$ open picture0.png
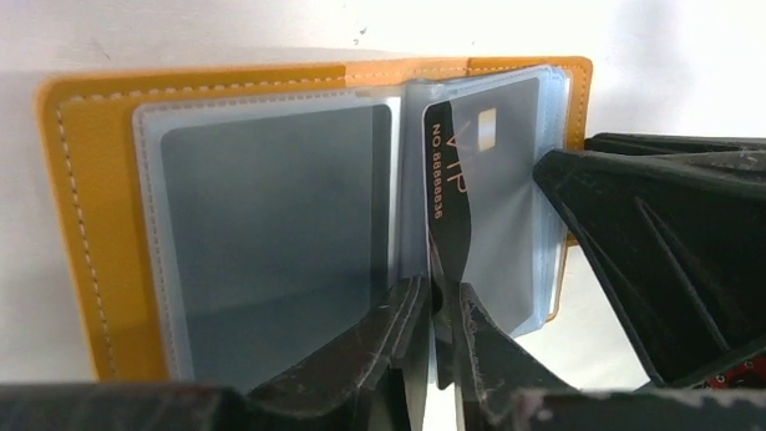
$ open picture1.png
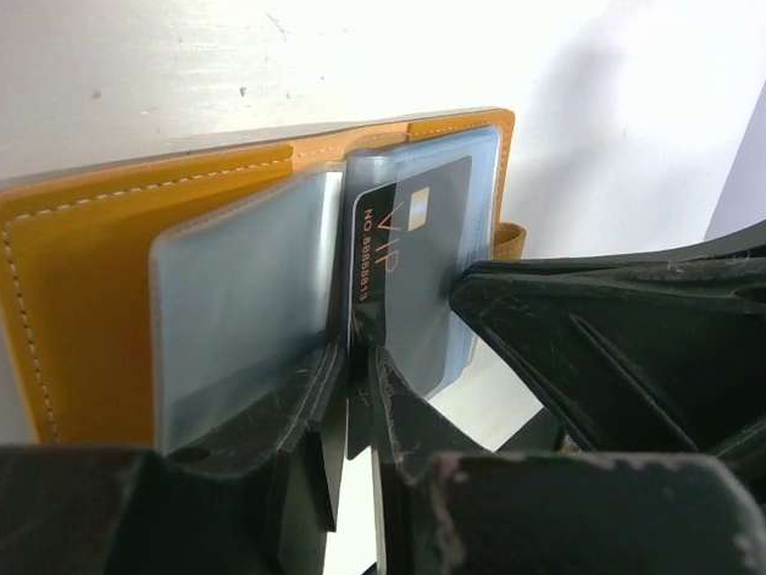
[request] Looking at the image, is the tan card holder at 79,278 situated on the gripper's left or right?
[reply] My answer: left.
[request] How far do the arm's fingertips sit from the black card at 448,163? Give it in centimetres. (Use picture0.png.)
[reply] The gap is 3.6 centimeters.
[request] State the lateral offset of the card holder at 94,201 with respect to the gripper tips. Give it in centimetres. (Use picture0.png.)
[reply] Approximately 6.4 centimeters left.
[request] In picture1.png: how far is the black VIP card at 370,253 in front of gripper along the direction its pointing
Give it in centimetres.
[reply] I'd say 1.1 centimeters.
